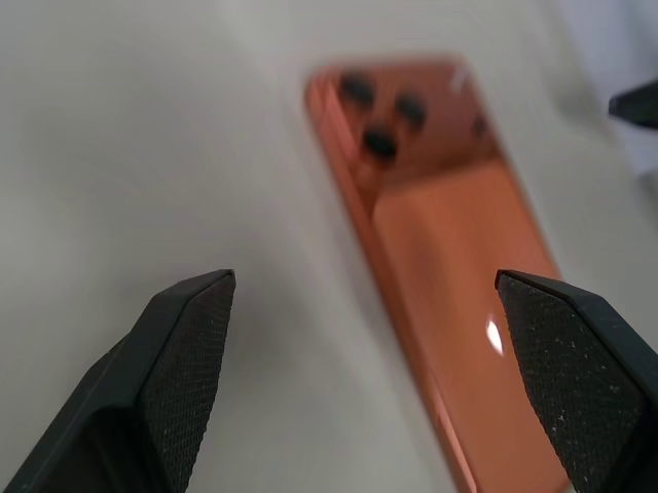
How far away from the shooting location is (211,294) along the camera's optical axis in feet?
0.27

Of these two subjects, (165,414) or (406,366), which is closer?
(165,414)

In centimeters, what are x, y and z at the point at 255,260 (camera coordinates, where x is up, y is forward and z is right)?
(-0.3, 11.3, -2.0)

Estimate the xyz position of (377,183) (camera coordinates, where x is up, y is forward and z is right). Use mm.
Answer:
(21, 132, 16)

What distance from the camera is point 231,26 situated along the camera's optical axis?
0.416 feet

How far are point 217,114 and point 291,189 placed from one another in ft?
0.10

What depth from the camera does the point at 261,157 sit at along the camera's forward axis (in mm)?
122

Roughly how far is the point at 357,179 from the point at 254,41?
0.06 metres

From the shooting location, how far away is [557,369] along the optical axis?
0.245 ft

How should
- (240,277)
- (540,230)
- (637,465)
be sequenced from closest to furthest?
(637,465)
(240,277)
(540,230)

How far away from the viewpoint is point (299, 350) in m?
0.11

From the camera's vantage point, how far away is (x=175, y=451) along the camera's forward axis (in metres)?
0.07

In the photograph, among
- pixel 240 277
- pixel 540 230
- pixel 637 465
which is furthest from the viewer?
pixel 540 230

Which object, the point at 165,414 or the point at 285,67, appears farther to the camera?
the point at 285,67

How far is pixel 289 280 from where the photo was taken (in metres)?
0.12

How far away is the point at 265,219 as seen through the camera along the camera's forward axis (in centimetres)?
11.8

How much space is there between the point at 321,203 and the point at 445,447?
0.09 meters

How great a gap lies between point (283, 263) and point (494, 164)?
0.322 ft

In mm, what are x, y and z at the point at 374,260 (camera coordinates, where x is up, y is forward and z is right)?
(-4, 129, 15)

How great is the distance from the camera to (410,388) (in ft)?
0.42

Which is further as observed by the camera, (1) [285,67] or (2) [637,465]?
(1) [285,67]

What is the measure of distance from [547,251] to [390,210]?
0.255 feet
